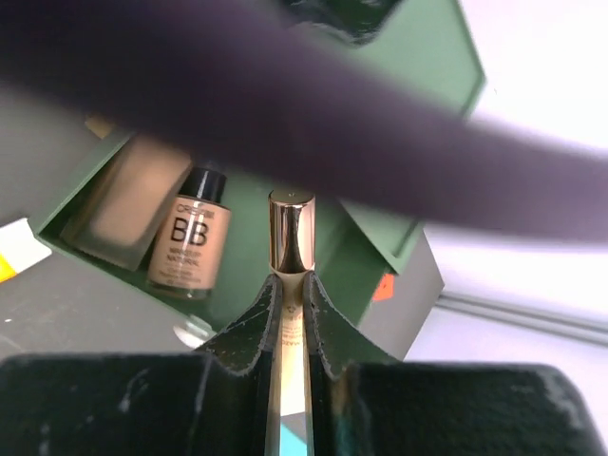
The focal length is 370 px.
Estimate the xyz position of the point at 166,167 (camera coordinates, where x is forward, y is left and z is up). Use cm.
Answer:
(18.4, 6.8, 3.1)

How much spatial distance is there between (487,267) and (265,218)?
0.543m

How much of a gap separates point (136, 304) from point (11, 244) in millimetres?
116

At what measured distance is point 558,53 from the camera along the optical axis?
15.23 inches

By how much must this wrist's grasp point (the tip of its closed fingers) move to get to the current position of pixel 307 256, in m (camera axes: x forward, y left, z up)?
(-0.017, -0.005, 0.011)

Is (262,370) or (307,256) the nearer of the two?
(262,370)

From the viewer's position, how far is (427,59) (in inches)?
10.54

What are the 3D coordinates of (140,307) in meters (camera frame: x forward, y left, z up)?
(0.356, 0.158, -0.073)

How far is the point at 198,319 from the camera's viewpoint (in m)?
0.206

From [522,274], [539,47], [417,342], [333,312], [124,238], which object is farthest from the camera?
[417,342]

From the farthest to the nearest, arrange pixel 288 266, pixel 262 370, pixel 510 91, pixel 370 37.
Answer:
1. pixel 510 91
2. pixel 370 37
3. pixel 288 266
4. pixel 262 370

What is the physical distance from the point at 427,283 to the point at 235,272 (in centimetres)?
55.9

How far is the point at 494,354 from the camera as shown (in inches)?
26.09

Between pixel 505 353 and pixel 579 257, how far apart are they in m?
0.218

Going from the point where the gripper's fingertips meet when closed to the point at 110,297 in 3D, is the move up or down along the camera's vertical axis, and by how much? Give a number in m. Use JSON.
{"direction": "down", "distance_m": 0.041}

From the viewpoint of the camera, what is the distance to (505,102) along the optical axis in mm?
453

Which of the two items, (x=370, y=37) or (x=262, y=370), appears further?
(x=370, y=37)

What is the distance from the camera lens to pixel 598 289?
21.77 inches

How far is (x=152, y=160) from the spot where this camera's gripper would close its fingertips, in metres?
0.093

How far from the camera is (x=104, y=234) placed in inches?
6.64

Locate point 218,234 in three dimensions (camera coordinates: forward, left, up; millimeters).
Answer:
(203, 46, -2)

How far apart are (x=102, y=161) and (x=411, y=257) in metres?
0.604

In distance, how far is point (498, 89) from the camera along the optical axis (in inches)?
17.64

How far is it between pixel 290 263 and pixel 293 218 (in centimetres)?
1.7

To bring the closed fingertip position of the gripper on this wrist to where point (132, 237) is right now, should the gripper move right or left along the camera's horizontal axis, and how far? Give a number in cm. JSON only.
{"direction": "left", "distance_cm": 7.8}

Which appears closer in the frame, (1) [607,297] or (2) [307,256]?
(2) [307,256]

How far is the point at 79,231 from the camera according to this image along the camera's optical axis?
16.4 centimetres
